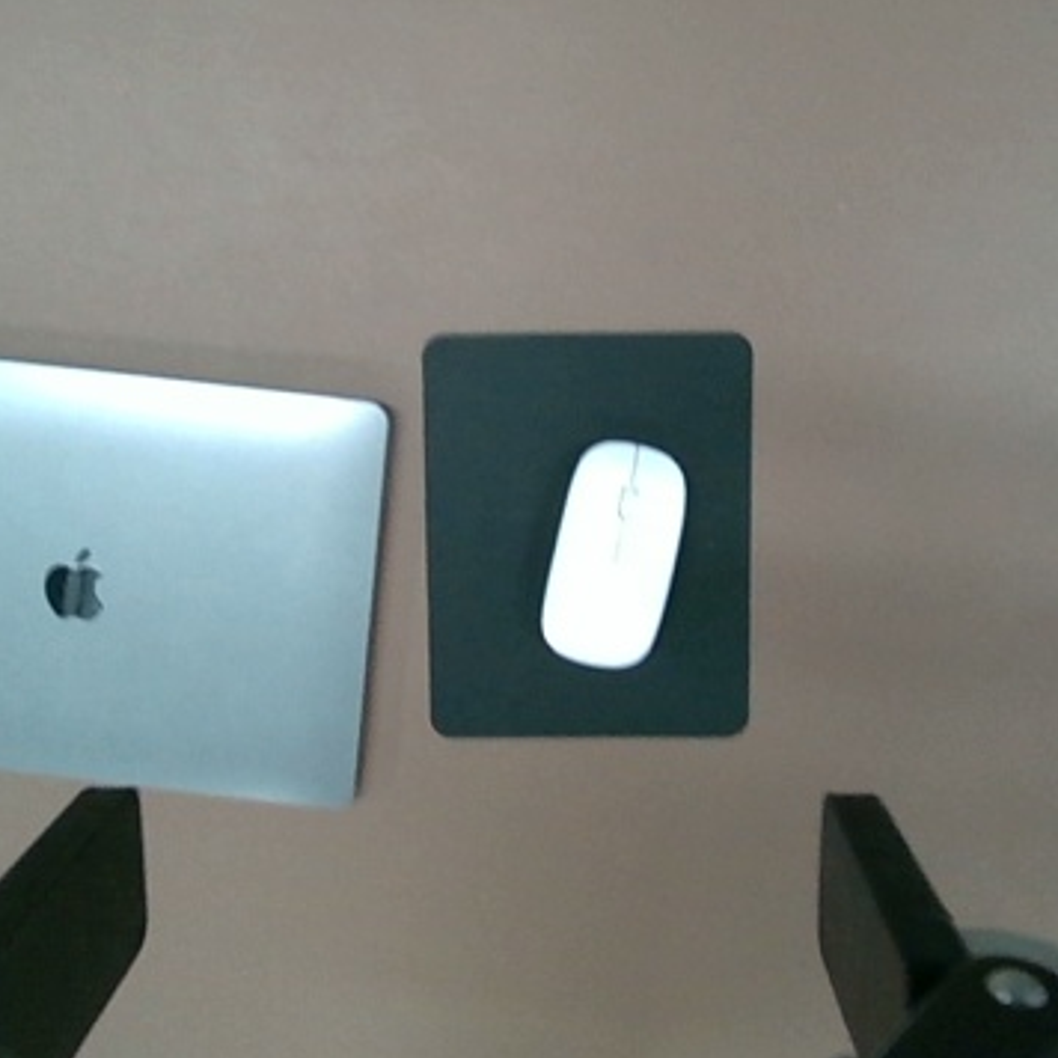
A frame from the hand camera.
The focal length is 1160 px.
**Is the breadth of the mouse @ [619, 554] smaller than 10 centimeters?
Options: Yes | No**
Yes

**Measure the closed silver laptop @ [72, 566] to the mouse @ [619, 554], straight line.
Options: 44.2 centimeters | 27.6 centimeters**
27.6 centimeters

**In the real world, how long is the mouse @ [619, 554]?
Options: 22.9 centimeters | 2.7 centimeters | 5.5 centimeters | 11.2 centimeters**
11.2 centimeters

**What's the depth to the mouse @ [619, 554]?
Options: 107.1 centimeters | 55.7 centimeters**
55.7 centimeters

